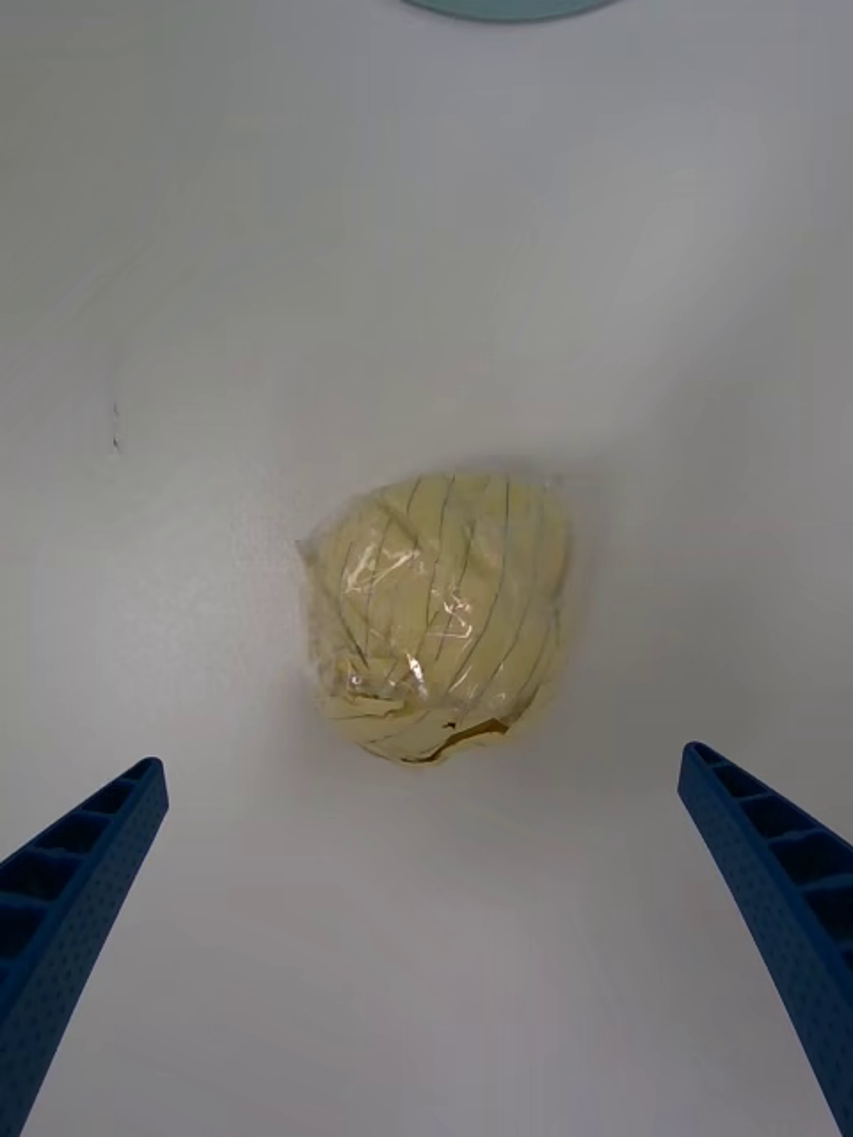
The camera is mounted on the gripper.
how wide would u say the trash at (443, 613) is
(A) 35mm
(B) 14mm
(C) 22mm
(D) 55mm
(D)
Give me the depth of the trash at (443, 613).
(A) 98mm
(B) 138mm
(B)
